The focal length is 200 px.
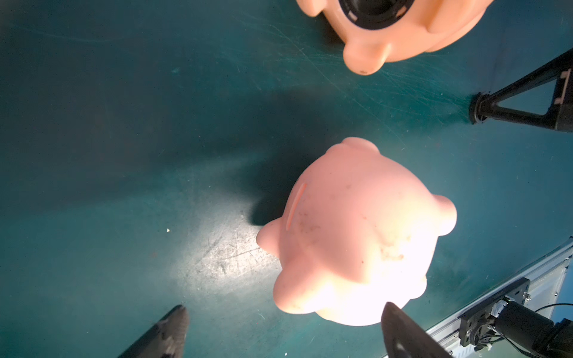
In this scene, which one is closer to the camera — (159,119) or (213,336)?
(159,119)

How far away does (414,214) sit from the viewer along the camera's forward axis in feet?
0.331

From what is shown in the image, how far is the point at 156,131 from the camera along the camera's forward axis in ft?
0.455

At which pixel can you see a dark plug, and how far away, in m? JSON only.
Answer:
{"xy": [372, 12], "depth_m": 0.124}

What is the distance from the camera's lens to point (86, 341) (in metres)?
0.156

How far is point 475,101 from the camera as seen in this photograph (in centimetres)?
24.1

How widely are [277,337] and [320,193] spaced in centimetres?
19.2

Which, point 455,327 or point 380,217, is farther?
point 455,327

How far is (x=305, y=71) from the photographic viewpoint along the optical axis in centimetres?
16.4

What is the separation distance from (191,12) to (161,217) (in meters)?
0.134

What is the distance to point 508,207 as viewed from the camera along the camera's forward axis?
0.332 m

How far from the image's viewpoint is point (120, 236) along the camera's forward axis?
5.76 inches

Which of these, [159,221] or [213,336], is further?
[213,336]

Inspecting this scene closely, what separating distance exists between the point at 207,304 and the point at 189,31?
20.4cm

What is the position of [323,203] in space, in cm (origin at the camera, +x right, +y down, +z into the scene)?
(2.2, 0.9, 10.9)

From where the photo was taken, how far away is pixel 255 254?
0.189 m

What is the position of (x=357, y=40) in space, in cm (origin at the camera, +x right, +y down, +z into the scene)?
(4.9, -9.0, 13.2)

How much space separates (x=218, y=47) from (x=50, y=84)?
0.323ft
